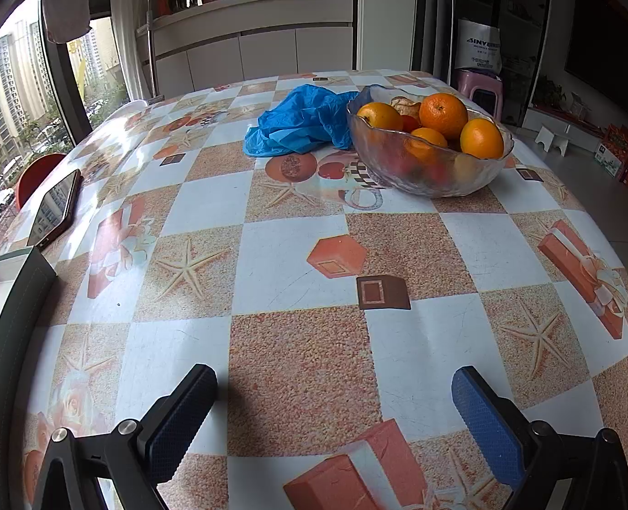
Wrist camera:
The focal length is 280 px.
Would you say the blue plastic bag located at (298,121) sits under 14 centimetres away from the camera?

nope

What distance separates the surface at (482,134) from the camera? No need to be exact. Don't use digits.

sixteen centimetres

Compute the norm of the vector from the blue plastic bag located at (298,121) to the surface at (531,269). No need to be exact. Don't use digits.

twenty-one centimetres

Straight-line distance, the surface at (482,134) to the surface at (497,234)? No need to be exact. Don't use digits.

seven centimetres

Is the camera more than 89 centimetres away from the surface at (458,67)?

yep

